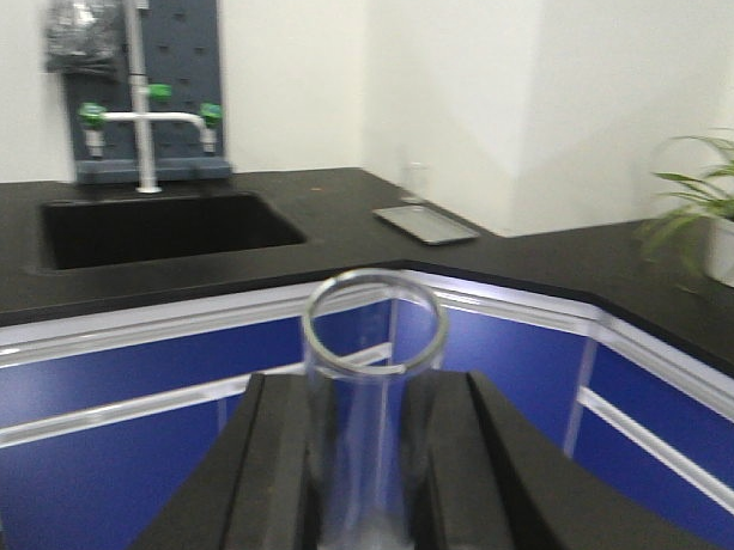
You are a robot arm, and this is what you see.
Query: What is the depth value of pixel x=327, y=251? Roughly is fine.
Result: Approximately 1196mm.
Query: does the camera sit more than 500mm from pixel x=181, y=261
Result: Yes.
Query: Find the depth of pixel x=121, y=536. Roughly is fine.
Result: Approximately 1124mm.
Query: I'm trying to figure out if pixel x=592, y=486 or pixel x=535, y=105 is closer to the camera. Which?
Result: Pixel x=592, y=486.
Query: In this image, is pixel x=321, y=48 over 2000mm away from the camera?
Result: No.
Query: Pixel x=691, y=120 — depth? Roughly is fine.
Result: Approximately 1528mm.
Query: Can you estimate how far pixel x=121, y=536 is from pixel x=691, y=120? Roughly is fine.
Result: Approximately 1610mm.
